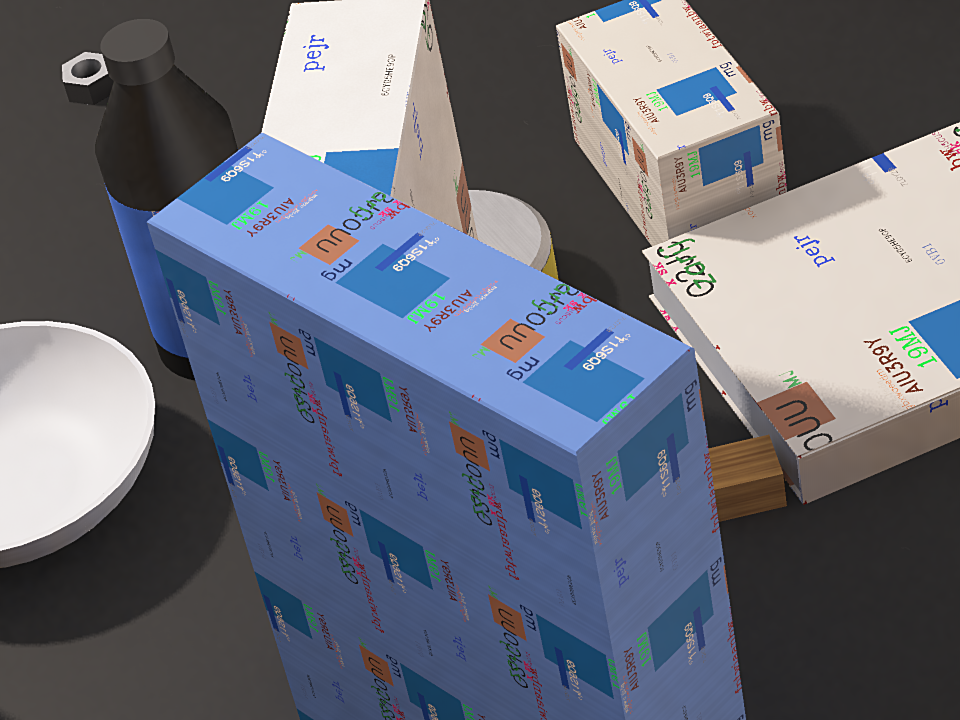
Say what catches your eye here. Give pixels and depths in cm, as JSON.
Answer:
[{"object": "block", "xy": [746, 478], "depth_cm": 121.1}, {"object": "box", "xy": [668, 116], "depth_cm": 130.8}]

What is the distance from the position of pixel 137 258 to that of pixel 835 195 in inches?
12.64

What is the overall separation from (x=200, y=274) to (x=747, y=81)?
41.5 centimetres

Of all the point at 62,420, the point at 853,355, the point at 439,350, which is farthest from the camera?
the point at 62,420

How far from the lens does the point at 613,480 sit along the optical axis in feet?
2.930

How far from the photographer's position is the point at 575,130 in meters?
1.412

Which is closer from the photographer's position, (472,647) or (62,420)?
(472,647)

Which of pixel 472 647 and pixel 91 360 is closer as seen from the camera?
pixel 472 647

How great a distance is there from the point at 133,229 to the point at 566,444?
0.450m

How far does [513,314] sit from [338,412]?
83 mm

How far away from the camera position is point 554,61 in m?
1.470

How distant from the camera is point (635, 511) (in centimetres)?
91.0

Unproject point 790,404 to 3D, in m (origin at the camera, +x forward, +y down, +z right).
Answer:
(1.225, 0.019, 0.133)

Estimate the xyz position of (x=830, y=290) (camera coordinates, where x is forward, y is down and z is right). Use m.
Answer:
(1.273, -0.031, 0.156)

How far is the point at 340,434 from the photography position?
0.979 metres

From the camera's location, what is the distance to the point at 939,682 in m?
1.142

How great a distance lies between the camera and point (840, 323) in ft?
4.123

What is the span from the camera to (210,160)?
4.121 ft
